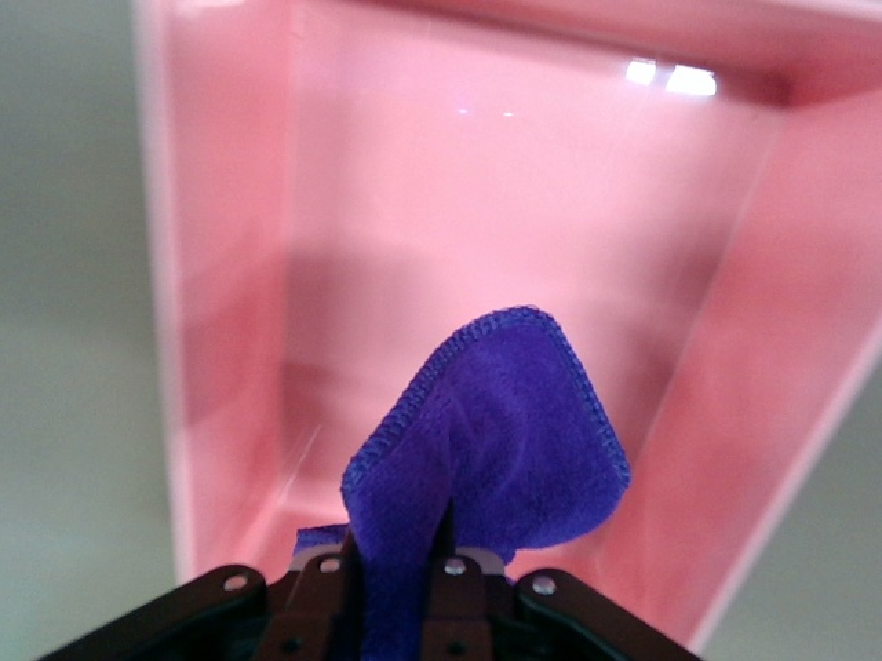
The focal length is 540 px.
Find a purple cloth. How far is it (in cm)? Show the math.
Pixel: (500, 430)
Edges: (360, 550), (589, 383)
Size in the image = √((589 - 360)² + (550 - 383)²) = 283 px
Real size ≈ 7.3 cm
Distance = focal length · real size / size in the image = 540 · 7.3 / 283 = 13.9 cm
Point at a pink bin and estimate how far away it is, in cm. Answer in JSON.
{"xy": [653, 171], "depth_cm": 25.0}
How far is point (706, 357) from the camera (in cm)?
26.9
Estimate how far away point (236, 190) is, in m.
0.25
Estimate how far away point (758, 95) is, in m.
0.23
